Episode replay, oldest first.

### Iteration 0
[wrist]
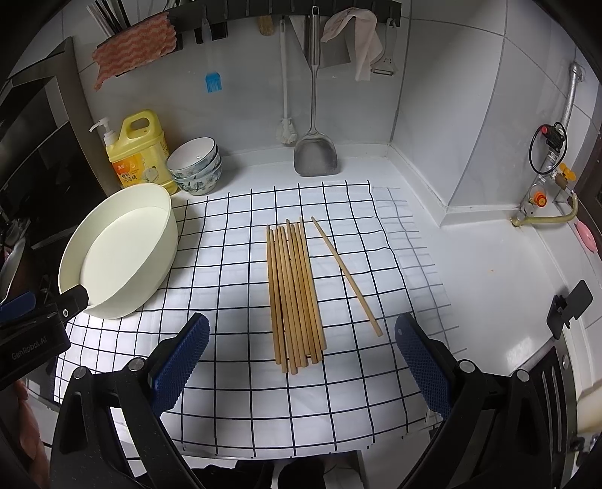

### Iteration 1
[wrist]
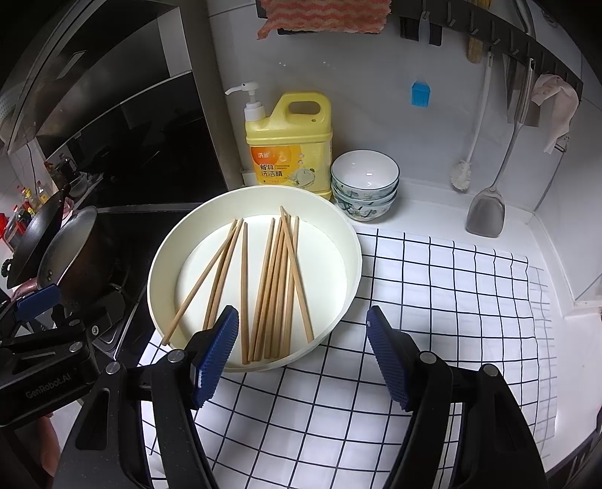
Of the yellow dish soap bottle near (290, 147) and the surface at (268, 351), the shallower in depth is the surface at (268, 351).
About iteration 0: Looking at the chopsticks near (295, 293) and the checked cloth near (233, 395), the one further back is the chopsticks.
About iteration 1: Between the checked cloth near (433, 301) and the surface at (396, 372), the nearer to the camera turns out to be the surface at (396, 372).
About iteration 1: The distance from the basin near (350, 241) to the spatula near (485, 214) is 11.6 in.
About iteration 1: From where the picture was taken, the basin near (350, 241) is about 11.8 in away.
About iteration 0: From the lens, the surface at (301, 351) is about 11.0 in away.
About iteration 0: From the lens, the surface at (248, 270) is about 14.0 in away.
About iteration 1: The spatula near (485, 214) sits 13.2 in from the camera.
